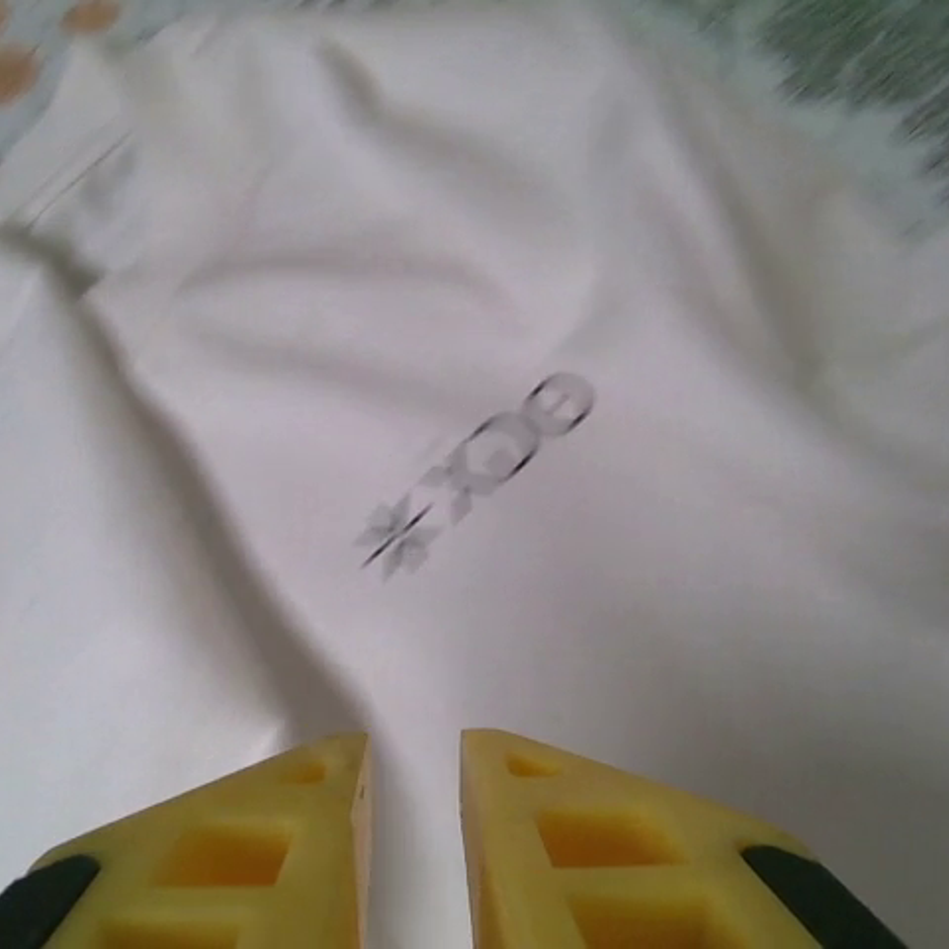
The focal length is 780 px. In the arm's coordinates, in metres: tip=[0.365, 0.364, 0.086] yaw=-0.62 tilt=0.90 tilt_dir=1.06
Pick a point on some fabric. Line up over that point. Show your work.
Fabric: at (267, 297)
Going straight down, the gripper lands at: (463, 798)
Gap right in the image ≈ -0.048 m
Gap up in the image ≈ 0.127 m
Image right, in the arm's axes = (cos(yaw), sin(yaw)) = (cos(-0.62), sin(-0.62)) = (0.814, -0.581)
Image up, in the arm's axes = (-sin(yaw), cos(yaw)) = (0.581, 0.814)
Move = gap right × image right + gap up × image up = -0.048 × (0.814, -0.581) + 0.127 × (0.581, 0.814) = (0.035, 0.131) m
Target = tip + move = (0.365, 0.364) + (0.035, 0.131) = (0.400, 0.495) m
Length of the move = √(0.035² + 0.131²) = 0.136 m
Lined up to begin with (within 0.02 m)? 0.136 ≥ 0.02, so no
